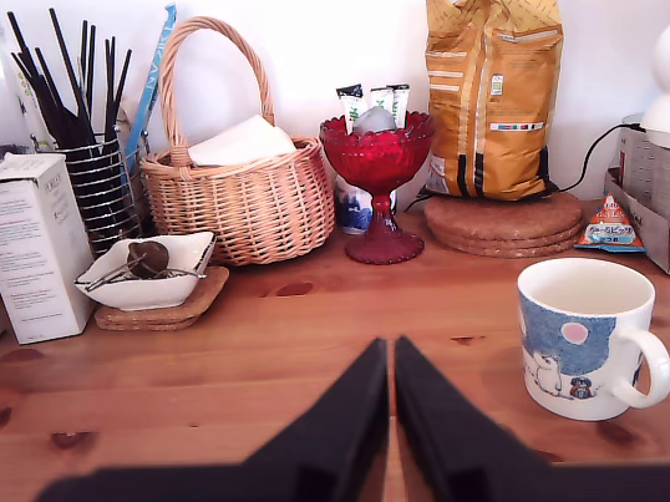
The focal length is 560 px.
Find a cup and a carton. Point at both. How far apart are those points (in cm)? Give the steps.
Cup: at (583, 339), depth ~ 34.4 cm
Carton: at (37, 244), depth ~ 46.9 cm
Gap in the image plane ~ 40.7 cm
Depth gap = 46.9 - 34.4 = 12.5 cm
Distance = sqrt(gap in the image plane**2 + depth gap**2) = sqrt(40.7**2 + 12.5**2) = 42.6 cm
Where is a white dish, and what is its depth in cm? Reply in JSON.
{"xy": [146, 272], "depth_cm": 51.6}
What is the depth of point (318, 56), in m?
0.702
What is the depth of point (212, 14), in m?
0.686
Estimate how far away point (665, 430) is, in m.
0.353
